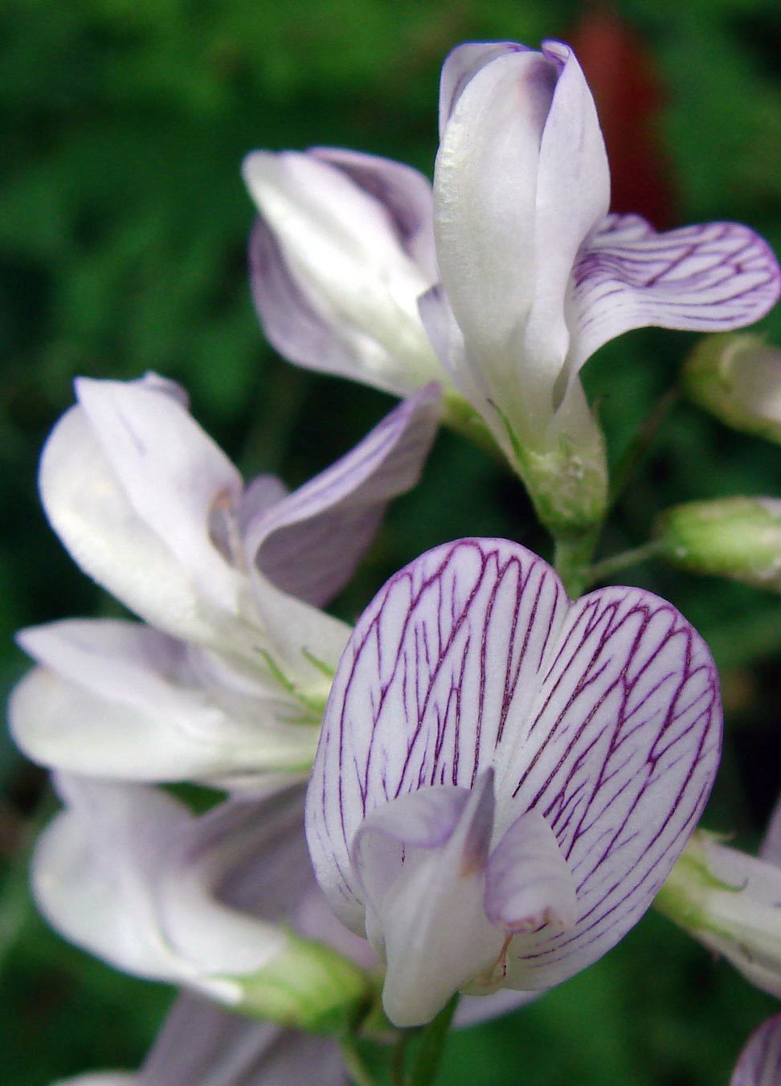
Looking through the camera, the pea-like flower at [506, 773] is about 6.5 centimetres away.
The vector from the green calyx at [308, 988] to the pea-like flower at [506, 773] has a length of 2.0 centimetres.
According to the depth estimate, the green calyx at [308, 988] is 8.1 centimetres from the camera.
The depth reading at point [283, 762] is 7.7 centimetres.
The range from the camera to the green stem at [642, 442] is 7.6 centimetres.
